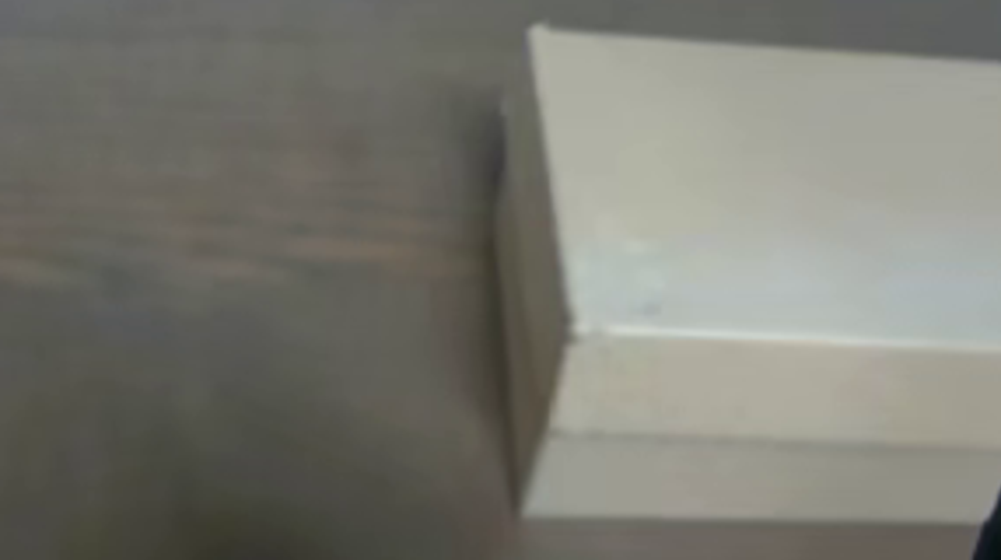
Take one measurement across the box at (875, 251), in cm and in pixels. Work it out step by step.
True size ≈ 15.5 cm
Edges: (875, 57), (875, 516)
Apparent size = 516 - 57 = 459 px
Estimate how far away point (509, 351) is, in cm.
40.9
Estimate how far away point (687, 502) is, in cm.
37.0
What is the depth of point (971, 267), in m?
0.329
